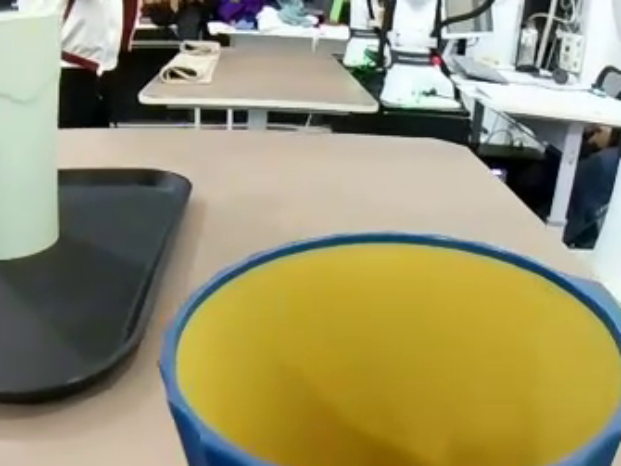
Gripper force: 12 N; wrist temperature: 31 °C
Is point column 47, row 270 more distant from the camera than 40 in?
no
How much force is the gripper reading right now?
12 N
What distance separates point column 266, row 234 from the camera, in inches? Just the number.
19.4
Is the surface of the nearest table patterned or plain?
Plain, with no obvious pattern
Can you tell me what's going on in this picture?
A blue-rimmed object with a yellow inside sits in the foreground by a tan table, with a black tray and a pale cylinder to the left and a cluttered workspace behind.
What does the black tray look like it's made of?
It looks like it's made of plastic.
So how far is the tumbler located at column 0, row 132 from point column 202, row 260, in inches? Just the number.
6.3
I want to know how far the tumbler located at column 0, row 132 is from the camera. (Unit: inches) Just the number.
15.6
